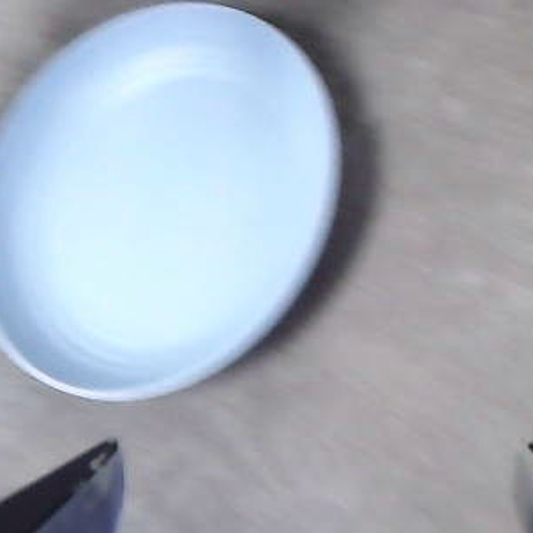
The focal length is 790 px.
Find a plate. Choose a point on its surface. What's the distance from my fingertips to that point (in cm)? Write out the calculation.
Where the fingertips would meet: at (332, 461), depth ≈ 13.4 cm
Plate: at (156, 187), depth ≈ 40.3 cm
Forward = object depth - fingertip depth = 40.3 - 13.4 = 26.9 cm
Right of the fingertips ≈ -9.0 cm
Down from the fingertips ≈ -8.7 cm
Straight-line distance = sqrt(forward^2 + right^2 + down^2) = sqrt(26.9^2 + (-9.0)^2 + (-8.7)^2) = 29.7 cm
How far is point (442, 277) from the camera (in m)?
0.337
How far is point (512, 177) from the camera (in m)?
0.338
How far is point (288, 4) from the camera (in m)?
0.409
